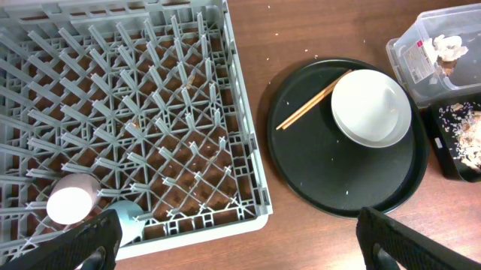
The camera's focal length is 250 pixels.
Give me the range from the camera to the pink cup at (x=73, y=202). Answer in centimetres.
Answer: 36.9 cm
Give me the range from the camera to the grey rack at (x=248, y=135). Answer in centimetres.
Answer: 44.8 cm
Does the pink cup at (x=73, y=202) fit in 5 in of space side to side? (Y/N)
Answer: Y
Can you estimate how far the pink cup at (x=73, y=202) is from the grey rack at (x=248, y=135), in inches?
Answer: 11.8 in
